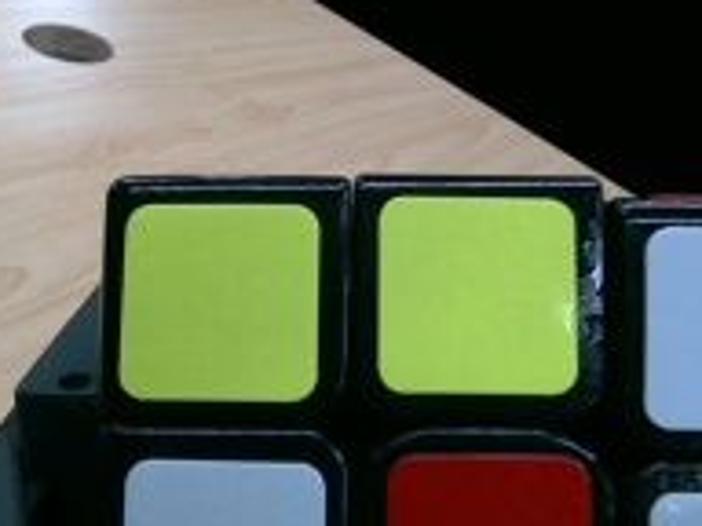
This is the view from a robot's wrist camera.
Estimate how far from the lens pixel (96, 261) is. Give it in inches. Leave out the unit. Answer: 12.0
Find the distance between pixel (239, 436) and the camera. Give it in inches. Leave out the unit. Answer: 2.7
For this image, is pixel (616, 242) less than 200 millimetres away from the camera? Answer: yes
